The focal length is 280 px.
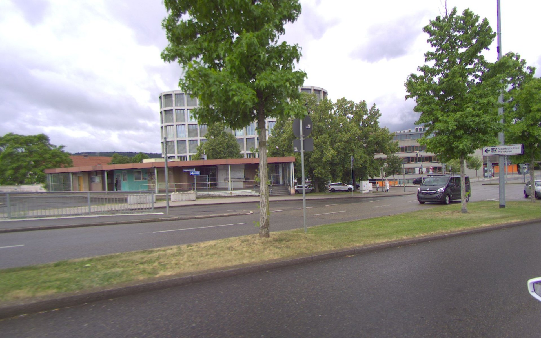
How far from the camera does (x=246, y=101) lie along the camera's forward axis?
14.4 feet

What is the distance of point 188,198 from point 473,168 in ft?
255

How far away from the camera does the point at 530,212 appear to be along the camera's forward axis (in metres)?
10.3

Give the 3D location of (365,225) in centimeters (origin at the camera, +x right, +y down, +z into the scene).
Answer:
(258, 145, 771)

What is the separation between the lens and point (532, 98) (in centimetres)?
1410

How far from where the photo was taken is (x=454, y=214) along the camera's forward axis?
983 cm

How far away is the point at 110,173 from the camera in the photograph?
35.0 metres

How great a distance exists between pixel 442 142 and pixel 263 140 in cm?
835

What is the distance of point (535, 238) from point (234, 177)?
25.3 meters

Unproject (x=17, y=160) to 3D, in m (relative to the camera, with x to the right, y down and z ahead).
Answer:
(-35.22, -1.37, 38.26)

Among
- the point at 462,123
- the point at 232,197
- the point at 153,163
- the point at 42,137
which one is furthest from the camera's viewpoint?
the point at 42,137

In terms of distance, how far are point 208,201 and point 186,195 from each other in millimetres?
2438

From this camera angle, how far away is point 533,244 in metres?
5.88

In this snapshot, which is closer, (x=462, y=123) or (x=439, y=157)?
(x=462, y=123)

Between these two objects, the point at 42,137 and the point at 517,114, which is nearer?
the point at 517,114

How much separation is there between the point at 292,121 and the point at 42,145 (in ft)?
162

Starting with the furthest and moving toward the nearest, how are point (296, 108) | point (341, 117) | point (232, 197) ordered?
point (341, 117) → point (232, 197) → point (296, 108)

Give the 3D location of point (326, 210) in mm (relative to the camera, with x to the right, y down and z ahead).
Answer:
(2829, 1994, 14686)

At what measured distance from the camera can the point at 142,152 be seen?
236 ft

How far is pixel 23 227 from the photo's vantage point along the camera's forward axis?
29.8 ft

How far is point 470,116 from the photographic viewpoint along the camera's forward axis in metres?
9.81

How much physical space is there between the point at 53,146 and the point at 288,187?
130 feet

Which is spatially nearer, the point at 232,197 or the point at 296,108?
the point at 296,108
